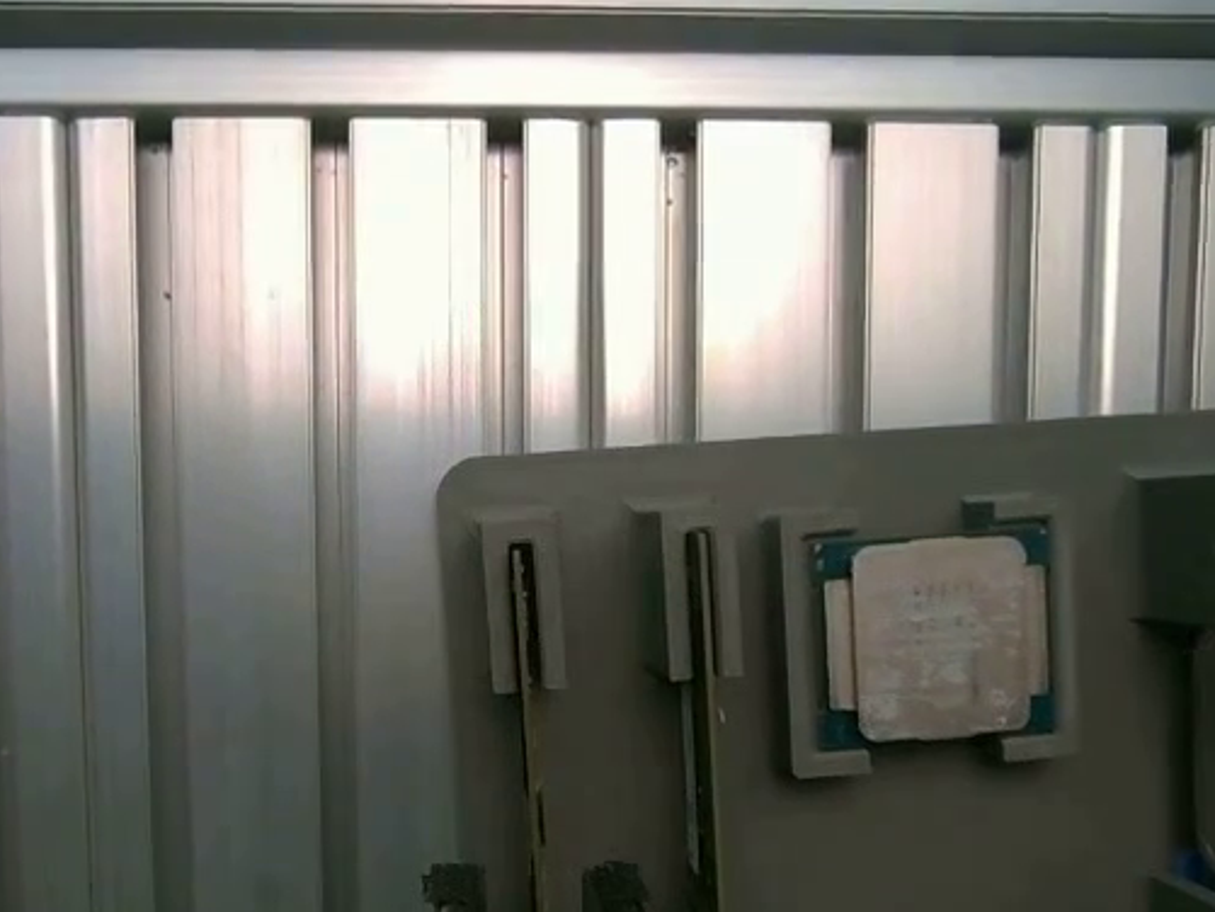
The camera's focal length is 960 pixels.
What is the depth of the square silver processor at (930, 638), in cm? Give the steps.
True size ≈ 4.8 cm
Endpoints: (829, 643), (1042, 634)
Size in the image = √((1042 − 829)² + (643 − 634)²) = 213 px
Distance from the camera = focal length × true size / size in the image = 960 × 4.8 / 213 = 21.6 cm
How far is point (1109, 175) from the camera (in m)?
0.223
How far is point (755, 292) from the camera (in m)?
0.221
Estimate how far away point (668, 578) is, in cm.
19.6
